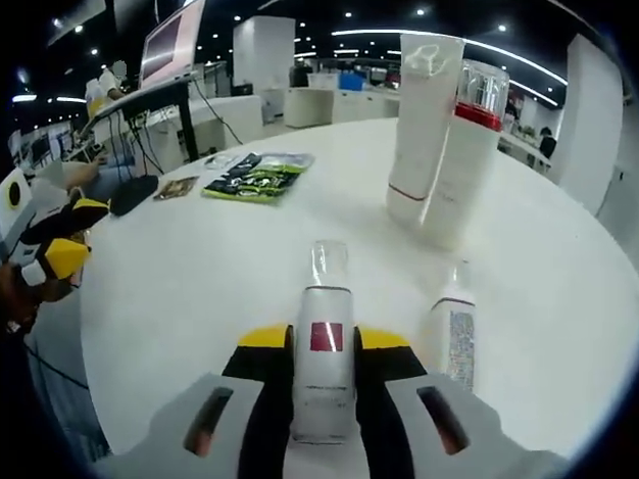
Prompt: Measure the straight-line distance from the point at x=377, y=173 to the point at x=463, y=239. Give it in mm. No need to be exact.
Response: 164 mm.

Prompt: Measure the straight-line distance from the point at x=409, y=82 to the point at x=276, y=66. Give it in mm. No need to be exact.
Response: 4726 mm.

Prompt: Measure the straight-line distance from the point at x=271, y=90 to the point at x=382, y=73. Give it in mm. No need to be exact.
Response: 3071 mm.

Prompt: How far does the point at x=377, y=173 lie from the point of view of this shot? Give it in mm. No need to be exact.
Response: 306 mm.

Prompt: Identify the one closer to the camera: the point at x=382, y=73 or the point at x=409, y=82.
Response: The point at x=409, y=82.

